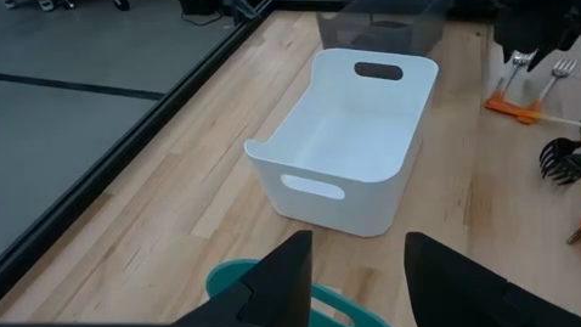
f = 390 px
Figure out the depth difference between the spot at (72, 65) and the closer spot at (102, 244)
254.5 cm
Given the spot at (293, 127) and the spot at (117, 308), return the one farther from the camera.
the spot at (293, 127)
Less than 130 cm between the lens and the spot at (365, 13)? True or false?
true
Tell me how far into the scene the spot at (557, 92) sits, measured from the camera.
46.3 cm
